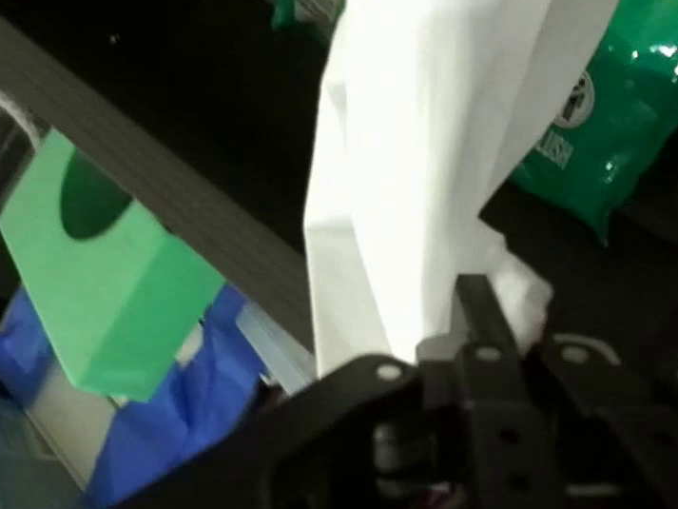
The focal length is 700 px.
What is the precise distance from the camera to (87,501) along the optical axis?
1.341ft

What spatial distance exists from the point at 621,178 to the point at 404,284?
198mm

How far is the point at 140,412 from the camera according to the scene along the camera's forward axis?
385mm

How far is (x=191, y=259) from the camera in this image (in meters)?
0.288

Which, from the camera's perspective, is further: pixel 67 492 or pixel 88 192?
pixel 67 492

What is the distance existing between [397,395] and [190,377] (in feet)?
0.921

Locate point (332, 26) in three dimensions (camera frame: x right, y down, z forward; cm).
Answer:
(-0.4, -12.8, 38.9)

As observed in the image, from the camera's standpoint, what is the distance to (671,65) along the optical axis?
0.287m

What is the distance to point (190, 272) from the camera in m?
0.290

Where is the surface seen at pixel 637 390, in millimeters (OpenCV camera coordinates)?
(49, 22, 114)

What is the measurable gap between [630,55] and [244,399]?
242 millimetres

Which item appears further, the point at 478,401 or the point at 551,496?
the point at 478,401

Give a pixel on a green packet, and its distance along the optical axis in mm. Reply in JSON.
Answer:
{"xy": [642, 75], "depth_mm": 297}

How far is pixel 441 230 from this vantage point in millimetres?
163

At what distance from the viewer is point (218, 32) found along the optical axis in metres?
0.725

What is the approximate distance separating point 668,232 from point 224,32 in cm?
47.7

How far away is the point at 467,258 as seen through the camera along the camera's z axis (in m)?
0.166

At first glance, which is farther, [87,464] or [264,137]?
[264,137]
